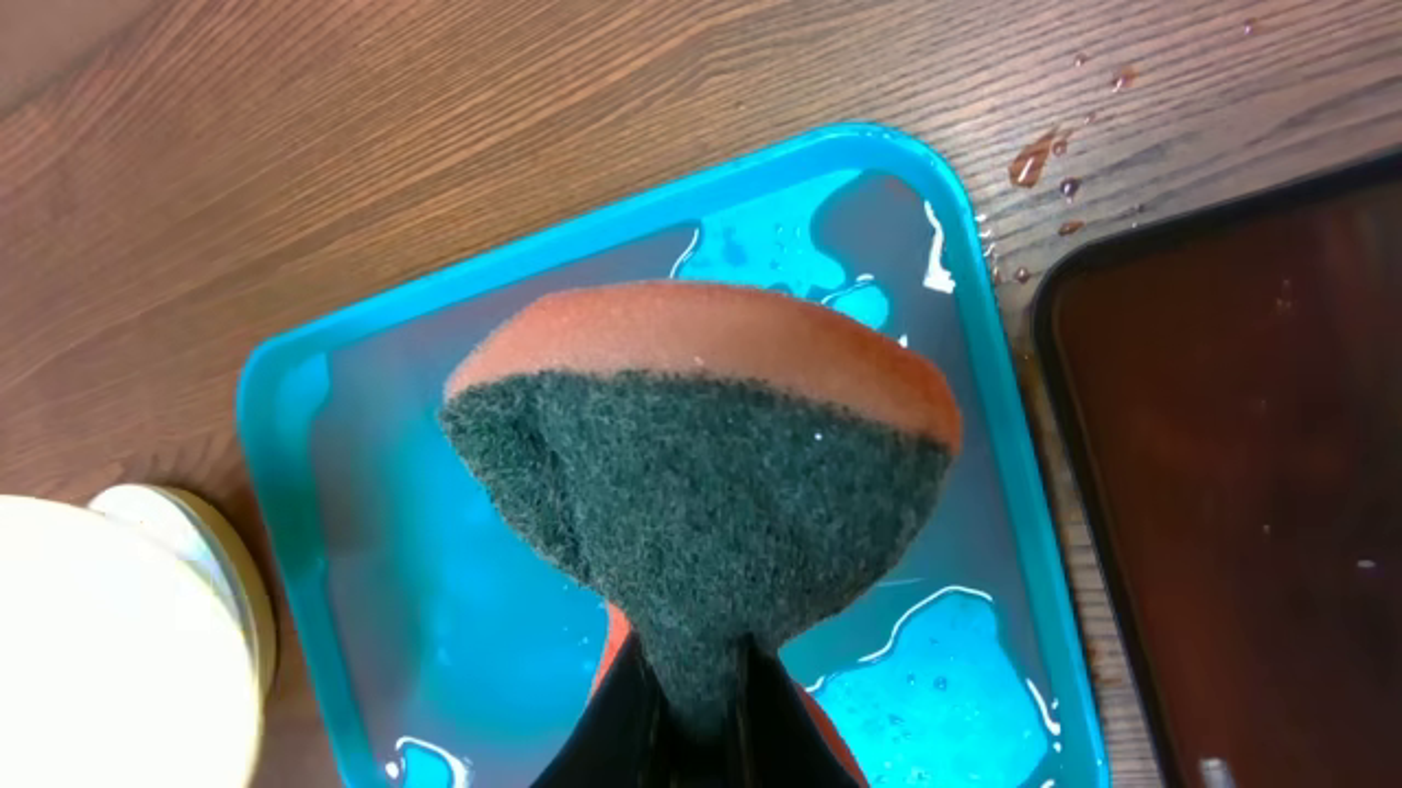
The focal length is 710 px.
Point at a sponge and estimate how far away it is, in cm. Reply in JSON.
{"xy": [704, 436], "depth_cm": 7.2}
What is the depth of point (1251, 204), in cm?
23.2
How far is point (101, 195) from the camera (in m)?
0.465
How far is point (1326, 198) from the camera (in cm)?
22.5
